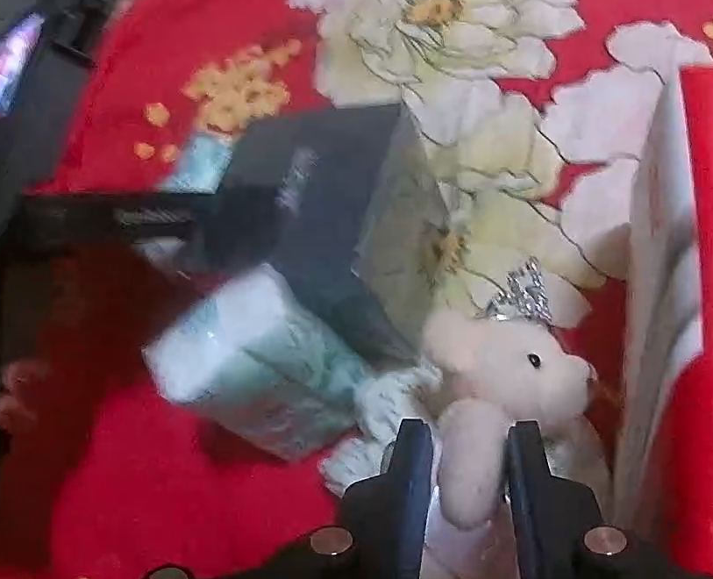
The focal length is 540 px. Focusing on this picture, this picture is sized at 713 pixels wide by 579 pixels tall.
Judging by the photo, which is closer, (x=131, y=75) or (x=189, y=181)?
(x=189, y=181)

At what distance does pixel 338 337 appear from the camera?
0.185 meters

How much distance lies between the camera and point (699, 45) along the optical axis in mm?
203

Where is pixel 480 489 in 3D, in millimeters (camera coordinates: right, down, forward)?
(27, 46, 115)

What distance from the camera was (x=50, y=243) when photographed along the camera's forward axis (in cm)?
16.4

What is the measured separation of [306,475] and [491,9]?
0.831 feet

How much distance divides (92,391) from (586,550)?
0.268 m

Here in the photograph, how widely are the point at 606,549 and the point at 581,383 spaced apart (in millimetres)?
90

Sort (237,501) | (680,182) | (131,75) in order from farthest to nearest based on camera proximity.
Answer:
(131,75) > (237,501) > (680,182)

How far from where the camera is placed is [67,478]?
9.90 inches

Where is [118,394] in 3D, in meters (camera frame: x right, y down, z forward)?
(-0.126, 0.052, 0.260)

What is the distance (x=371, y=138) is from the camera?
7.20 inches

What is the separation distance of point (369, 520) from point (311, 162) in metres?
0.132

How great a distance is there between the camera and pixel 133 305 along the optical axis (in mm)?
278

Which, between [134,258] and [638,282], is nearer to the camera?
[638,282]

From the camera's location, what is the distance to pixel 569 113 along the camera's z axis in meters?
0.215

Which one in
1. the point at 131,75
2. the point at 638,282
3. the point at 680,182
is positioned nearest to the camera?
the point at 680,182

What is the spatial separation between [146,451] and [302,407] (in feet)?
0.359

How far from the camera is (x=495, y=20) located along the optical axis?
25.9cm

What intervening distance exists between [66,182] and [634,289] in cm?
38.9

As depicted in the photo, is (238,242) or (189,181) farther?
(189,181)

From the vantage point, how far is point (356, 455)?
17.1cm

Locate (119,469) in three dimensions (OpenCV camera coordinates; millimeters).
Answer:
(-122, 86, 242)
